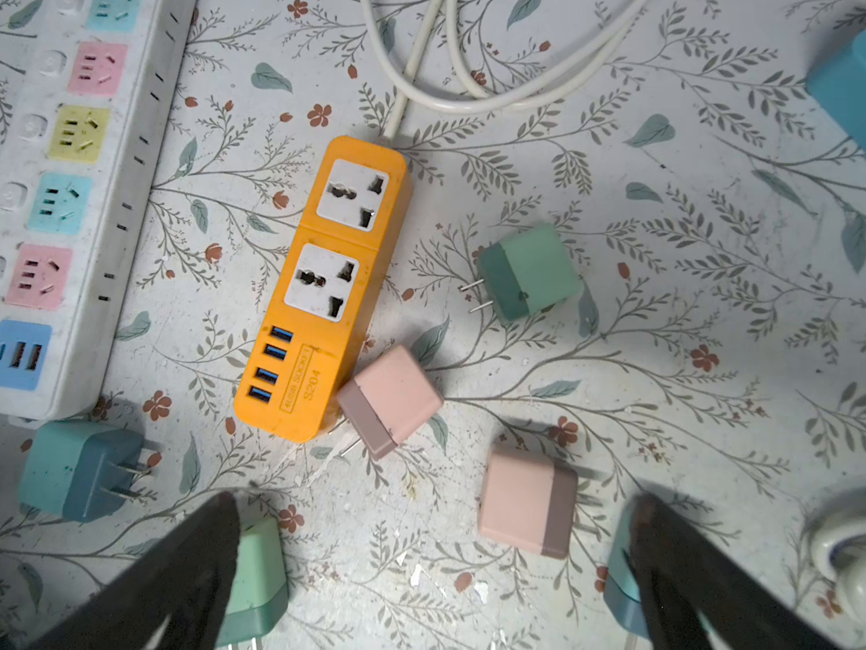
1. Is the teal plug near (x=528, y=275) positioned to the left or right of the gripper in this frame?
Right
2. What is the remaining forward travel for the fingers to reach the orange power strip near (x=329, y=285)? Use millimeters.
133 millimeters
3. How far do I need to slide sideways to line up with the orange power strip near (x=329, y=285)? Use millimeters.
Left 61 millimeters
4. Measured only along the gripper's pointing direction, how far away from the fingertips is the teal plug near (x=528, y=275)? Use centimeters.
13 centimeters
